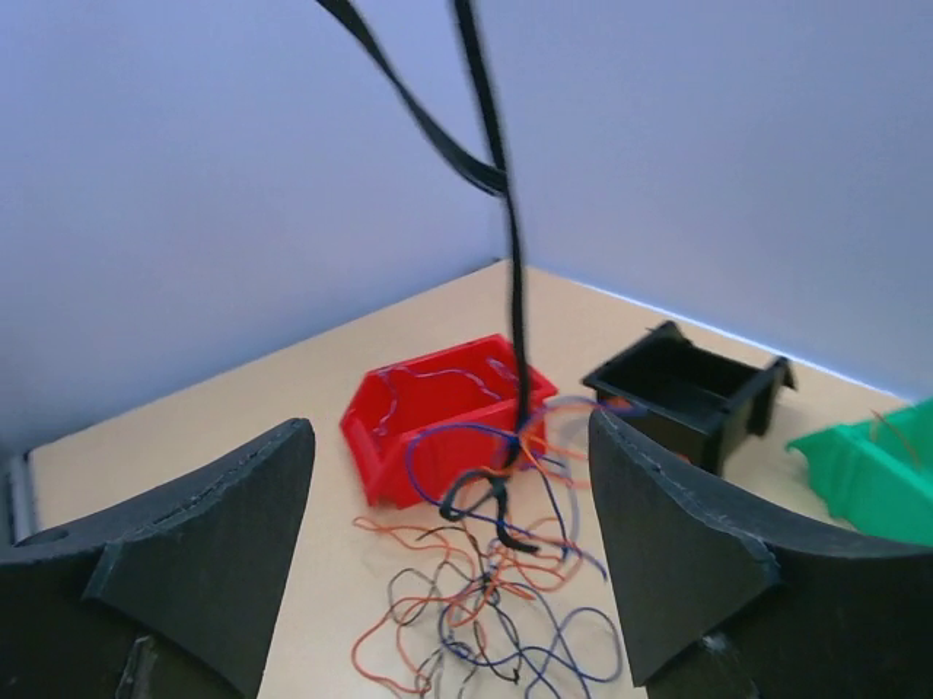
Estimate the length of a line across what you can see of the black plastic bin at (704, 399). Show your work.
True span ~ 14.2 cm
Edge pixels: (634, 344), (766, 429)
Span in pixels = sqrt((766 - 634)**2 + (429 - 344)**2) = 157 px
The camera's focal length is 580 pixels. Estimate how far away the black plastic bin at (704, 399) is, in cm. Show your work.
Distance from the camera = focal length * true span / span in pixels = 580 * 14.2 / 157 = 52.5 cm
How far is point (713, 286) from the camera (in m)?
0.694
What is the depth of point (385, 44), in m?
0.764
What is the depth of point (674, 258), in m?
0.723
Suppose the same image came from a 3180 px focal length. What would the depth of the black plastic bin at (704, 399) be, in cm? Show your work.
Distance from the camera = focal length * true span / span in pixels = 3180 * 14.2 / 157 = 287.6 cm
